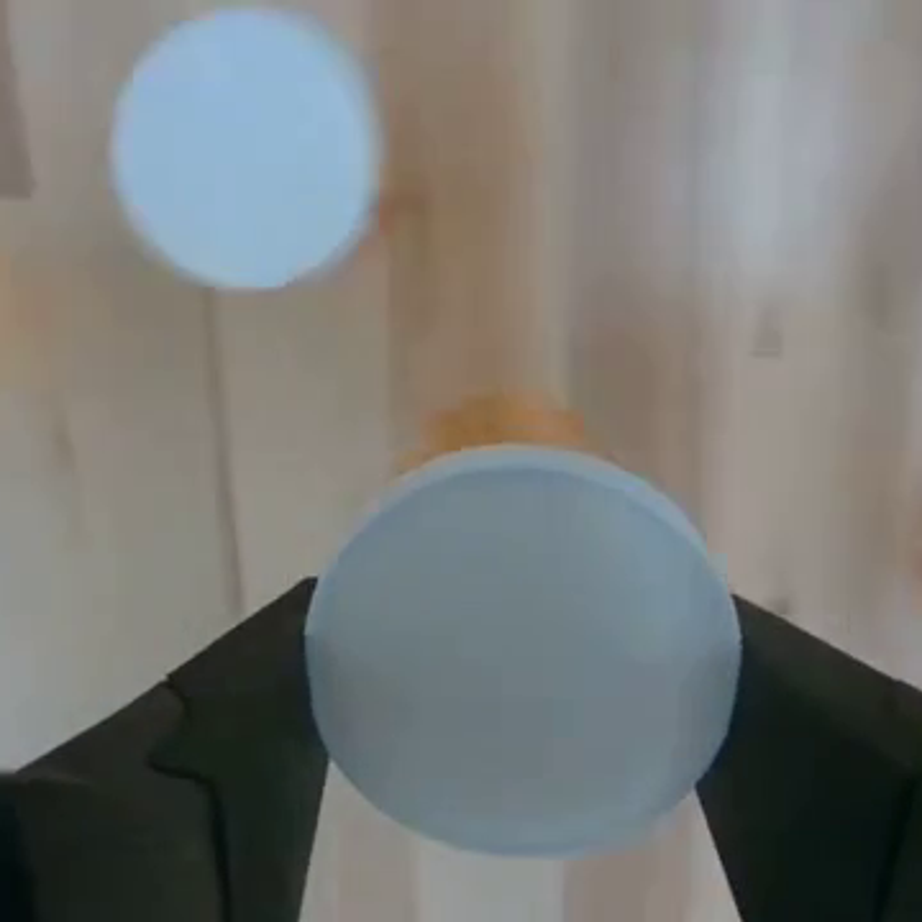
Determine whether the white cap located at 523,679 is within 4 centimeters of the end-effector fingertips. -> Yes.
